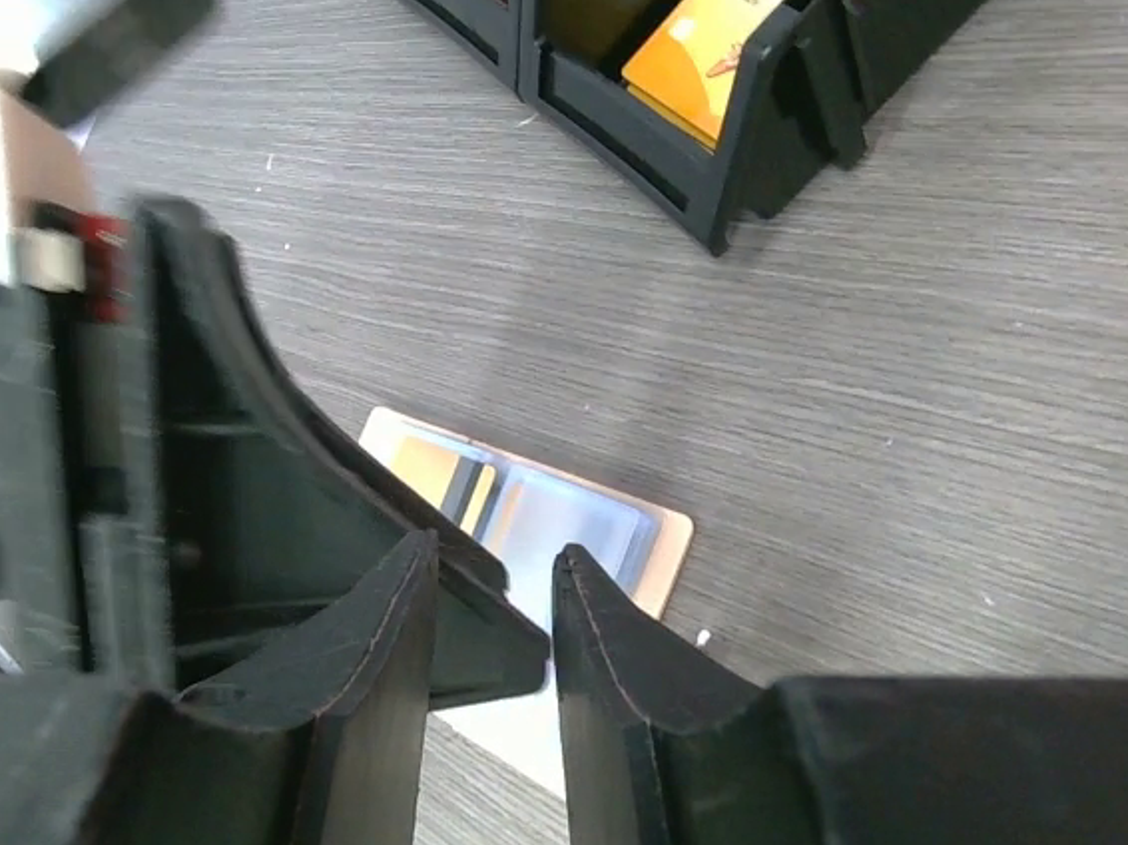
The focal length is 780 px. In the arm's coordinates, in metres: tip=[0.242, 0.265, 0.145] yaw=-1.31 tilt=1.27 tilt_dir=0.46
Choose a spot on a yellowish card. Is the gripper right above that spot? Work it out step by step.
Yellowish card: at (682, 72)
Going straight down, the gripper lands at: (712, 633)
Error right in the picture ≈ 0.014 m, after correcting for the viewing angle (in raw pixels, the point is left of the landing spot)
Error up in the picture ≈ 0.206 m
Picture right, in the arm's axes = (cos(yaw), sin(yaw)) = (cos(-1.31), sin(-1.31)) = (0.258, -0.966)
Picture up, in the arm's axes = (-sin(yaw), cos(yaw)) = (0.966, 0.258)
Move = error right * picture right + error up * picture up = 0.014 * (0.258, -0.966) + 0.206 * (0.966, 0.258) = (0.203, 0.040) m
Goal = tip + move = (0.242, 0.265) + (0.203, 0.040) = (0.445, 0.305) m
Length of the move = sqrt(0.203^2 + 0.040^2) = 0.207 m
Lined up (within 0.02 m)? 0.207 >= 0.02, so no
